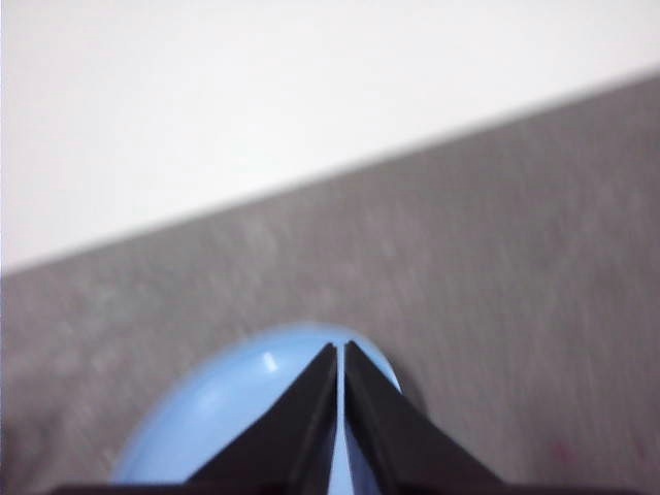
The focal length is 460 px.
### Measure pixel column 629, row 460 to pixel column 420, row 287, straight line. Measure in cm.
Approx. 21.7 cm.

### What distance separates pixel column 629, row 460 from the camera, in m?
Approx. 0.238 m.

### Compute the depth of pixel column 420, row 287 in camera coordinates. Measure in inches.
Approx. 16.9 in.

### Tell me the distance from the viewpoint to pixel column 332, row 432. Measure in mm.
Approx. 108 mm.

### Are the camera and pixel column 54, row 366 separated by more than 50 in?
No.

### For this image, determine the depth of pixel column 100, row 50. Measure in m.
Approx. 0.687 m.

